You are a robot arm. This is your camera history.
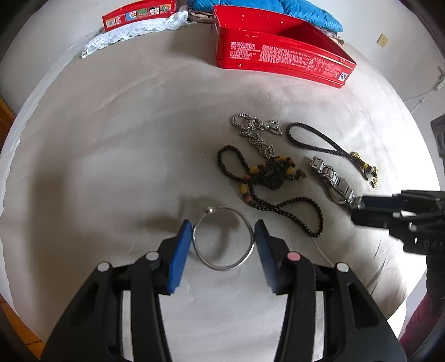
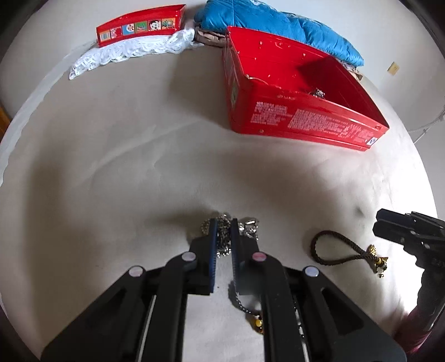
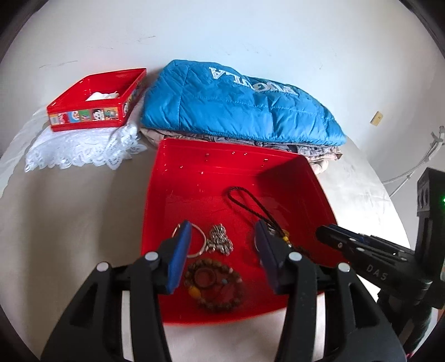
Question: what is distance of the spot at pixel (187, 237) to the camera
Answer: 10.4 cm.

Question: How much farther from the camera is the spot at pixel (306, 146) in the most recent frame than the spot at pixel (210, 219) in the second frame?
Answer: 23.0 cm.

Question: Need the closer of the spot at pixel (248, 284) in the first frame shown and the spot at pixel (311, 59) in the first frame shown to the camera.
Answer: The spot at pixel (248, 284) in the first frame shown.

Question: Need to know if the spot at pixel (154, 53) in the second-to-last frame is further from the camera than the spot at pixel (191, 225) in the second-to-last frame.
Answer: Yes.

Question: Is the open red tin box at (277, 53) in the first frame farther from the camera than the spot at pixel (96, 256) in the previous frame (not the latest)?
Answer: Yes.

